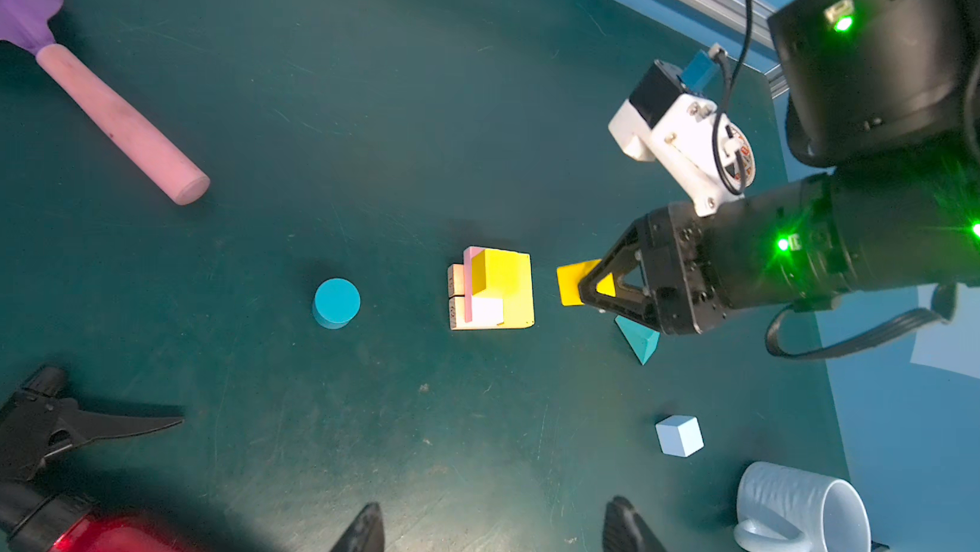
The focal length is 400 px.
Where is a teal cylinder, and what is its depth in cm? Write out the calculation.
Pixel: (335, 302)
Edges: (318, 287), (351, 319)
Size in pixels = sqrt((351 - 318)^2 + (319 - 287)^2) = 46 px
Physical size: about 3.0 cm
Depth = focal length * physical size / size in pixels = 400 * 3.0 / 46 = 26.1 cm
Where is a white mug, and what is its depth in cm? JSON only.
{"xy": [803, 518], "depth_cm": 40.3}
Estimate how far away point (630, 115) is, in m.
0.24
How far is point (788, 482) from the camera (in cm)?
43.5
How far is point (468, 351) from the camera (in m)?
0.35
